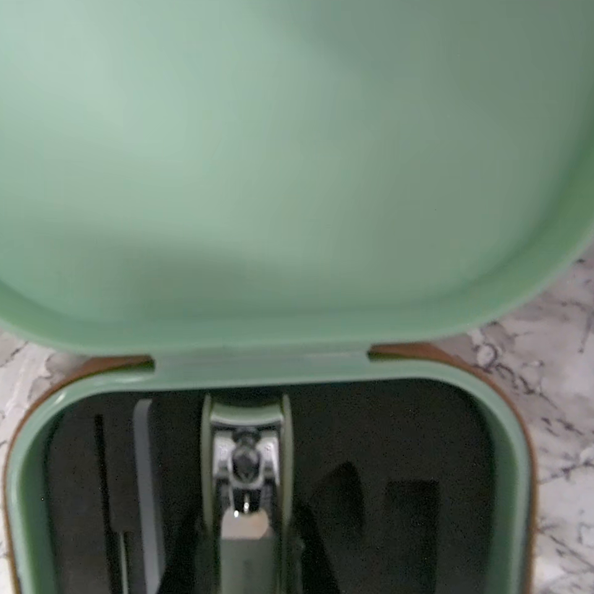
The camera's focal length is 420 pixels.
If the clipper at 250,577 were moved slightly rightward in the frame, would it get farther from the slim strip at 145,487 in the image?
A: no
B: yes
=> B
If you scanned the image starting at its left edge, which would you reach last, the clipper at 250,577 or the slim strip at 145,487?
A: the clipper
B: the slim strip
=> A
